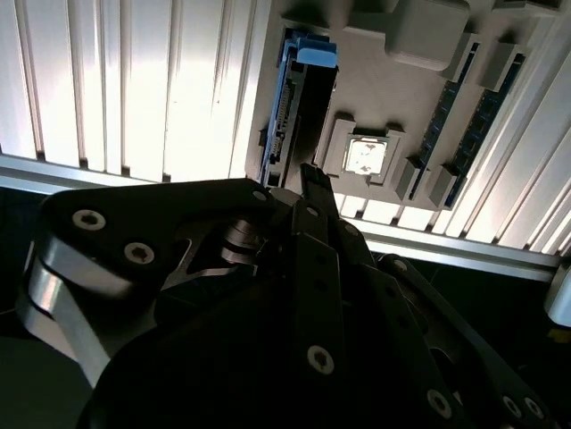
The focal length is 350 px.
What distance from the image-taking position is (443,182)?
0.33 m

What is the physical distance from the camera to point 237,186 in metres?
0.11

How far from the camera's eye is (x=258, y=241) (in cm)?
11.4

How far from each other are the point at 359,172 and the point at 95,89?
9.67 inches

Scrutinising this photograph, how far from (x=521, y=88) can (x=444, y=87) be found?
0.07 m

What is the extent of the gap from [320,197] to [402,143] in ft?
0.67

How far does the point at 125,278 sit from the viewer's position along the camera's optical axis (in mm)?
68

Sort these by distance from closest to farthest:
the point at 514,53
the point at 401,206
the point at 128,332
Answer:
1. the point at 128,332
2. the point at 514,53
3. the point at 401,206

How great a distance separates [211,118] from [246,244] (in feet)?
0.77

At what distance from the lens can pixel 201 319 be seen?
7.1 centimetres

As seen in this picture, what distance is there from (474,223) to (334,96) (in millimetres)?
210

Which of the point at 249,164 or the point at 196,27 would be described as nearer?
the point at 196,27

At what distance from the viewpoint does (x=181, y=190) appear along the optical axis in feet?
0.32

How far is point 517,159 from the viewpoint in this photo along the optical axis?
33.9 cm

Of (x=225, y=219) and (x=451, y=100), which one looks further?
(x=451, y=100)

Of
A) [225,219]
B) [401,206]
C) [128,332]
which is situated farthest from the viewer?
[401,206]

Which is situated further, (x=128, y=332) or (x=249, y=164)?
(x=249, y=164)

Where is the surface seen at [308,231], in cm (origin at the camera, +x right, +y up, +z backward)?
(0.7, -0.6, -10.9)

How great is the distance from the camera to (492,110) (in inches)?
11.32

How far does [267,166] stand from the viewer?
7.02 inches

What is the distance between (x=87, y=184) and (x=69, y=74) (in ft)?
0.34

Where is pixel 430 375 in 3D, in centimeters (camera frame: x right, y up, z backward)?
(3.0, -3.4, -7.3)

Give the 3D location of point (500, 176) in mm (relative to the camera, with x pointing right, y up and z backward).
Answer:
(216, 36, -349)
